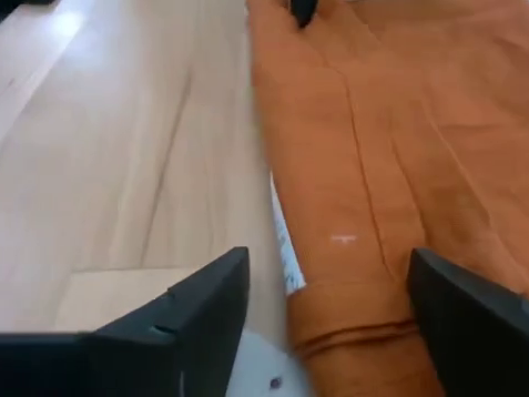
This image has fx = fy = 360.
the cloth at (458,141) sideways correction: Right: 55 millimeters
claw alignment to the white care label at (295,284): Left: 11 millimeters, then down: 6 millimeters
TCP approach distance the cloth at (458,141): 52 millimeters
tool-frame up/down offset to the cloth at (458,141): Up: 25 millimeters
